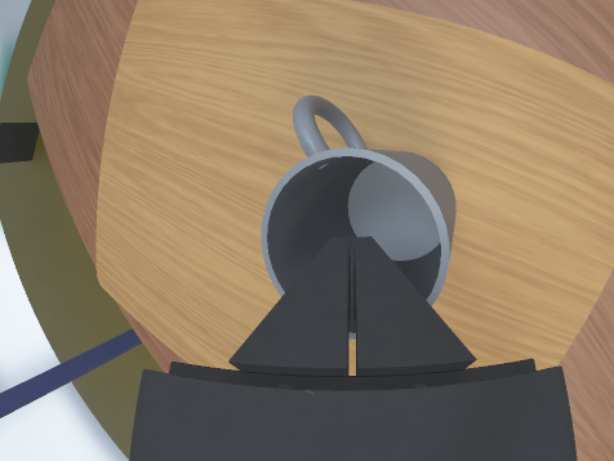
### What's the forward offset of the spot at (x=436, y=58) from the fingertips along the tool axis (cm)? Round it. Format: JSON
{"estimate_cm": 13}

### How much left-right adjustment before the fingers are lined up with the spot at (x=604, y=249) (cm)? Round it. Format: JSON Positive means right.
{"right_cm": 17}

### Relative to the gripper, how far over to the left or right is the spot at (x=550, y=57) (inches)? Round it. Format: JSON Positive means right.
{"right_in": 5}

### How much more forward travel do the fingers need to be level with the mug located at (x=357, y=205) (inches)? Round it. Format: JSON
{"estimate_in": 3}

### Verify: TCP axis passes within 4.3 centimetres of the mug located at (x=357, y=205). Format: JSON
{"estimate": false}

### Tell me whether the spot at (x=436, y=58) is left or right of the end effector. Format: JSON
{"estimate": "right"}

